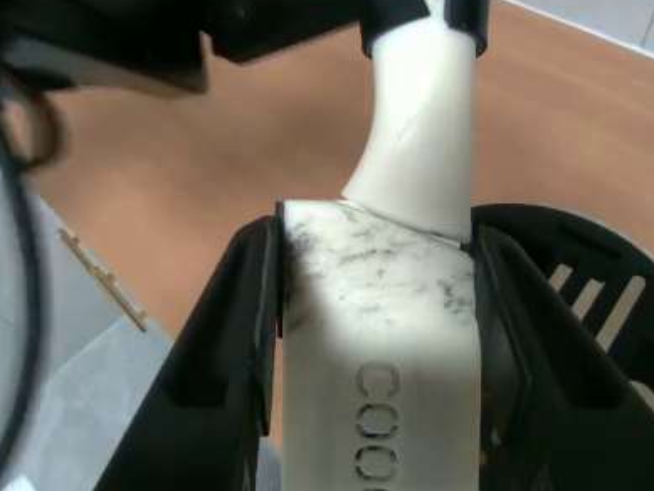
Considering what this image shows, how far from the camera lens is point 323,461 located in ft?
0.394

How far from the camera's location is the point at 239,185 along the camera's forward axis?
2.002 feet

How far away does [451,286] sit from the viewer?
0.122m

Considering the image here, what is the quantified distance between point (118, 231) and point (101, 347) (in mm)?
972

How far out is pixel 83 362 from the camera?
1425 mm

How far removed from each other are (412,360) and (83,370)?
148.0cm

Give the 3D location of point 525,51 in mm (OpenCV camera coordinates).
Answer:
(255, -251, 704)

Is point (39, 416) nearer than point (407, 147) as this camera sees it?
No

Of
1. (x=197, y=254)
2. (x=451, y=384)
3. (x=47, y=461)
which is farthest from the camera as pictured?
(x=47, y=461)

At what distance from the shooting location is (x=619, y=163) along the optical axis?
580 mm

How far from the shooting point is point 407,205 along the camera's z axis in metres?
0.127

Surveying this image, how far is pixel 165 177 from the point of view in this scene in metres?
0.632

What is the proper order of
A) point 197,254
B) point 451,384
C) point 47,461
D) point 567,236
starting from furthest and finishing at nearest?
1. point 47,461
2. point 197,254
3. point 567,236
4. point 451,384

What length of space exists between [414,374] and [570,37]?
0.700 metres

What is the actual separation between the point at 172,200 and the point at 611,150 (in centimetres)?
48.4

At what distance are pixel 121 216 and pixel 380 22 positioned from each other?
52.9 centimetres

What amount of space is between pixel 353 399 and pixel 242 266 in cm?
3.8

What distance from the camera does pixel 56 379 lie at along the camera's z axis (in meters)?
1.410

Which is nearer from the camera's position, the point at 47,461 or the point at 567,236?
the point at 567,236

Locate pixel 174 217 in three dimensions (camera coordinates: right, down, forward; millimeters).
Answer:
(-165, -30, 590)

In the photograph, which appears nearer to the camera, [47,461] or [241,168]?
[241,168]

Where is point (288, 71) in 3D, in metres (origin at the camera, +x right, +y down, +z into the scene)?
(-0.053, -0.233, 0.737)

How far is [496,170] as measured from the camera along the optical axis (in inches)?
23.15
